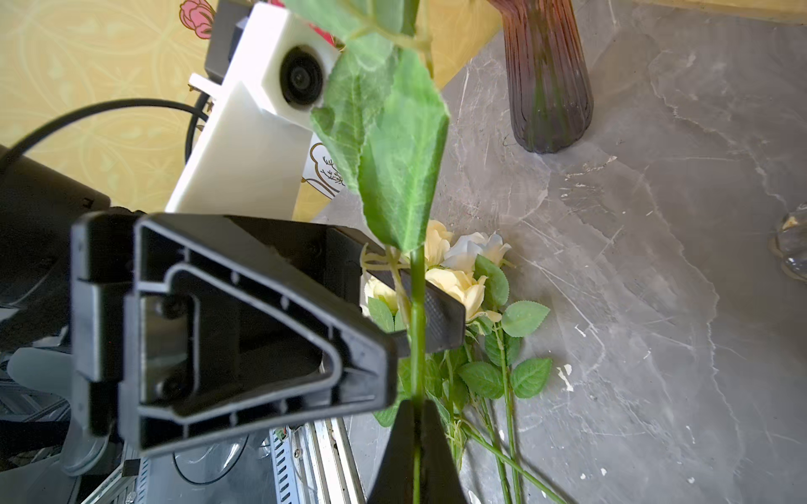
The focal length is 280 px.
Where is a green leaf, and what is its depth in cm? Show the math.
Position in the image: (525, 313)
Edges: (509, 335), (534, 302)
Size in the image = sqrt((534 - 509)^2 + (335 - 302)^2) = 41 px
Physical size: about 4.4 cm
Depth = focal length * physical size / size in the image = 280 * 4.4 / 41 = 30.0 cm
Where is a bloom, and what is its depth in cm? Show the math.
Position in the image: (475, 244)
Edges: (444, 259), (507, 244)
Size in the image = sqrt((507 - 444)^2 + (259 - 244)^2) = 65 px
Physical size: about 8.0 cm
Depth = focal length * physical size / size in the image = 280 * 8.0 / 65 = 34.5 cm
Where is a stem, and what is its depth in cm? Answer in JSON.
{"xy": [472, 433], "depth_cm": 31.0}
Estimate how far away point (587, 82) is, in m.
0.341
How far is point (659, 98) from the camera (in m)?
0.359
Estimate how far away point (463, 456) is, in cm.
31.2
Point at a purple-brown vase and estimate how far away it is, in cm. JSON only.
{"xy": [547, 74], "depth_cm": 31.5}
